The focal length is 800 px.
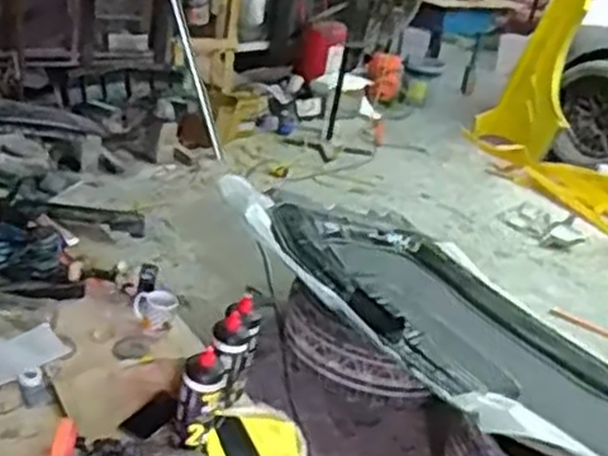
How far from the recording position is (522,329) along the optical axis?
2585 mm

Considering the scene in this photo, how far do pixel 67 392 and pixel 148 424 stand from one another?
8.27 inches

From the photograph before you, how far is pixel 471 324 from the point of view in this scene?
2502mm

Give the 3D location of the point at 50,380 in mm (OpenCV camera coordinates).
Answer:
(-576, 347, 1740)

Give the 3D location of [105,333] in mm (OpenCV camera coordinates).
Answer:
(-507, 271, 1979)

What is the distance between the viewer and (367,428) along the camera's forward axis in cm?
243.8

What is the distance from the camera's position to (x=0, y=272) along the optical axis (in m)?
2.095

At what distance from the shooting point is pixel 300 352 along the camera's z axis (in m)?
2.616

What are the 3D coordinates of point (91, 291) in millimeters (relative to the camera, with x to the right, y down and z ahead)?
(-571, 173, 2079)

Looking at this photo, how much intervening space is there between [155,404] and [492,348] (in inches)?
41.99

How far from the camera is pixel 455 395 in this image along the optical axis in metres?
1.868

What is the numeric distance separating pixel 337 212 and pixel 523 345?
846 millimetres

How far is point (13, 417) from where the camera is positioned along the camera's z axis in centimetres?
164.0

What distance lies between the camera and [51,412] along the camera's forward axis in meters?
1.650

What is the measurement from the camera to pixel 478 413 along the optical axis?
5.628ft

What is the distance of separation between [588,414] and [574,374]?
8.77 inches
